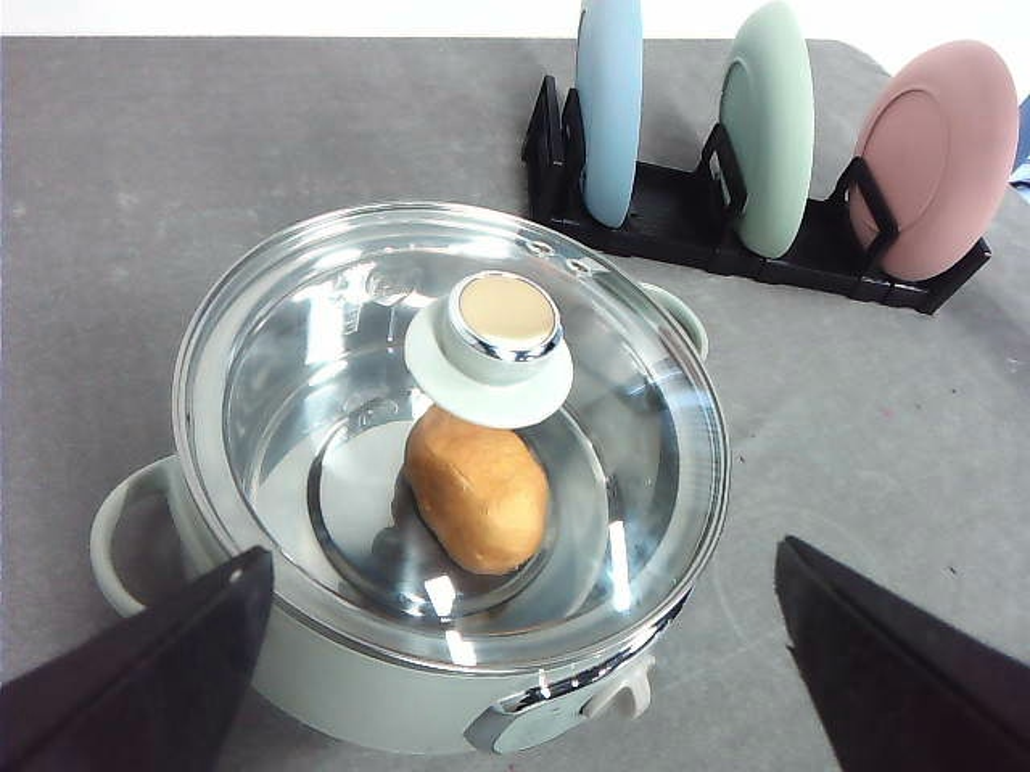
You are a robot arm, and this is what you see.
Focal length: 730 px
For the orange-brown potato and the steamer, which is farther from the camera? -> orange-brown potato
Planning a pinch grasp on the lid knob: how wide is it (cm)? -> 6.1
